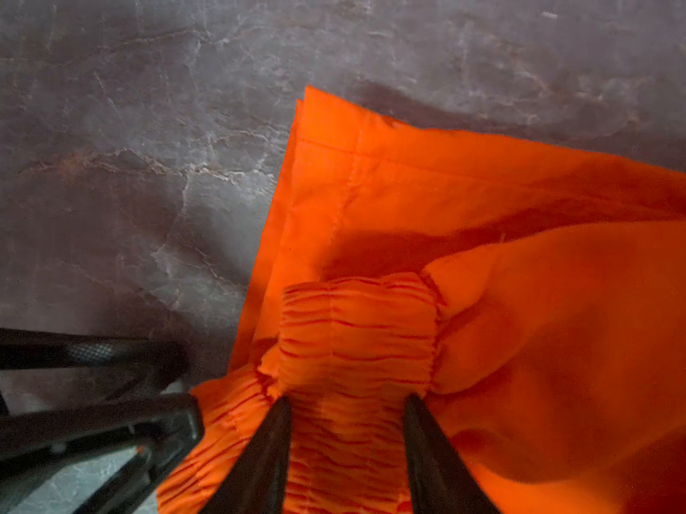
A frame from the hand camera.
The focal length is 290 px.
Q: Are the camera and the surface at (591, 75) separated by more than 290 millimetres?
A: no
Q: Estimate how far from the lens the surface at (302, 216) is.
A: ~122 millimetres
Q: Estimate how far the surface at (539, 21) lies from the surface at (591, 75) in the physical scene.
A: ~32 millimetres
